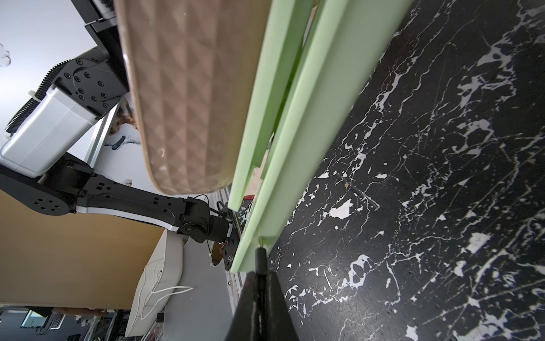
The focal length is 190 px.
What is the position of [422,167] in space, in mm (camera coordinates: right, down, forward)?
(195, -6, 235)

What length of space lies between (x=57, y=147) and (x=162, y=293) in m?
0.613

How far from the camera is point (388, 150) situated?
0.905 feet

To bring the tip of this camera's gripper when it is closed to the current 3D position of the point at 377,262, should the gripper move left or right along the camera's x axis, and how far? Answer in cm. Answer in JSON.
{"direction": "right", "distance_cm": 14.0}

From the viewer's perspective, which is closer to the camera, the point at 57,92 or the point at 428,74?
the point at 57,92

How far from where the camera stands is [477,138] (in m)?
0.205

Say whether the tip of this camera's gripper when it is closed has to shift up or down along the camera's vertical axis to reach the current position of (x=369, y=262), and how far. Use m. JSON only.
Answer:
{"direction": "down", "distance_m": 0.056}

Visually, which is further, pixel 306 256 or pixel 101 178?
pixel 101 178

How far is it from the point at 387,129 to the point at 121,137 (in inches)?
30.64

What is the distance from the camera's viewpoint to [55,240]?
853 mm

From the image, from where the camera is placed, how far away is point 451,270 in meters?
0.185

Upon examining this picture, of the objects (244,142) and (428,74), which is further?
(428,74)

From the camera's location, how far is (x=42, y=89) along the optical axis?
241 mm

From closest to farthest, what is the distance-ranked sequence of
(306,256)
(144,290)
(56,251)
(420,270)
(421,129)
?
1. (420,270)
2. (421,129)
3. (306,256)
4. (144,290)
5. (56,251)

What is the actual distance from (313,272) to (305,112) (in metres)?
0.297

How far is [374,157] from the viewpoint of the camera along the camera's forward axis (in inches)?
11.38

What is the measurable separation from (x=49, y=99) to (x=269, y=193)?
0.981 ft

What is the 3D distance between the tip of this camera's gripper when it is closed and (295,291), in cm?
26.4

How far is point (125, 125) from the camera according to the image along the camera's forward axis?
647 millimetres

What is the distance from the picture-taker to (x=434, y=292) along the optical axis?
18.9 cm

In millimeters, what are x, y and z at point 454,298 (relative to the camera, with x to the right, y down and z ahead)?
(178, 109, 177)

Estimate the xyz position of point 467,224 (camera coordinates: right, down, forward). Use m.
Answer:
(0.201, 0.047, 0.188)

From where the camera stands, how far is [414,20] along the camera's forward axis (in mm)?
317

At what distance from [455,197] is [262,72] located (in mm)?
253

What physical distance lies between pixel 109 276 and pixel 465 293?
139.6cm

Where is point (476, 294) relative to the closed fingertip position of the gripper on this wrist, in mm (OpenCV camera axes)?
(187, 49, 73)

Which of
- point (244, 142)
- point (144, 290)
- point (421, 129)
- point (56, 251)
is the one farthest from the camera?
point (56, 251)
